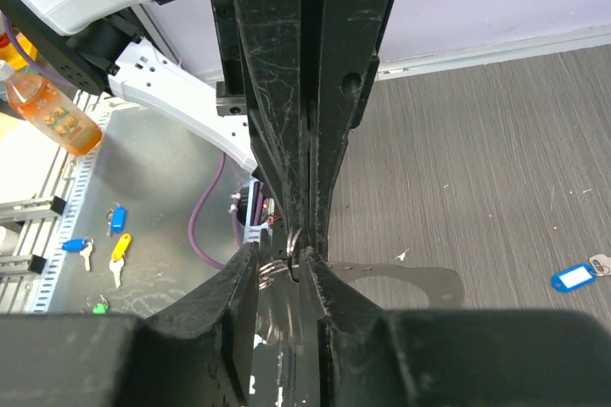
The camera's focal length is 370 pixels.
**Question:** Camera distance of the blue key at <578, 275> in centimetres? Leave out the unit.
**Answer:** 41.8

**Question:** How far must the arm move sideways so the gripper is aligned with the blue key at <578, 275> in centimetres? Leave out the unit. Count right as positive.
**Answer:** +34.2

